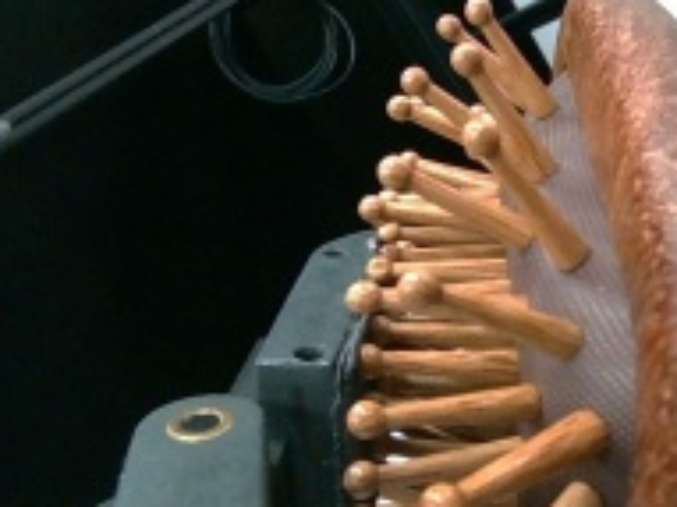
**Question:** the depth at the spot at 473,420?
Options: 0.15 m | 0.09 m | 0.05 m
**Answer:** 0.09 m

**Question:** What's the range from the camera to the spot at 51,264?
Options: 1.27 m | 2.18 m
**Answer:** 1.27 m

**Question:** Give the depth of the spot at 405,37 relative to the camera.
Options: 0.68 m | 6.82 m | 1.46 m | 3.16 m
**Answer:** 1.46 m

